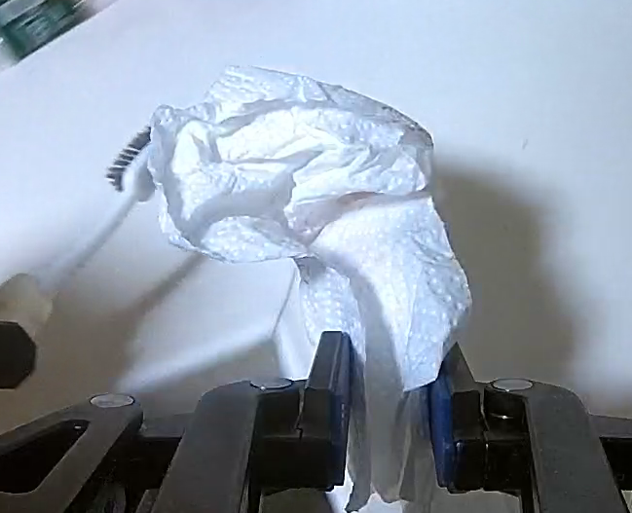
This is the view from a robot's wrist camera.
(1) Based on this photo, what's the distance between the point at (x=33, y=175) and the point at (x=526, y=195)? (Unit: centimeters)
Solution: ~22.4 cm
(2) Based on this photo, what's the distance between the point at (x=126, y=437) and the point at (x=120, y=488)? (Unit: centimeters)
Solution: ~0.7 cm
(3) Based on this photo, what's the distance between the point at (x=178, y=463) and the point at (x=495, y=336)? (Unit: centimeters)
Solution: ~14.0 cm
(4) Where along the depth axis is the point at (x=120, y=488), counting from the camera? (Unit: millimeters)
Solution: ~81 mm
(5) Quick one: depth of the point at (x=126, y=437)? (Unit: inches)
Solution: ~3.3 in
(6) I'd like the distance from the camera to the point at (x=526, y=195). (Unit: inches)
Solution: ~9.2 in
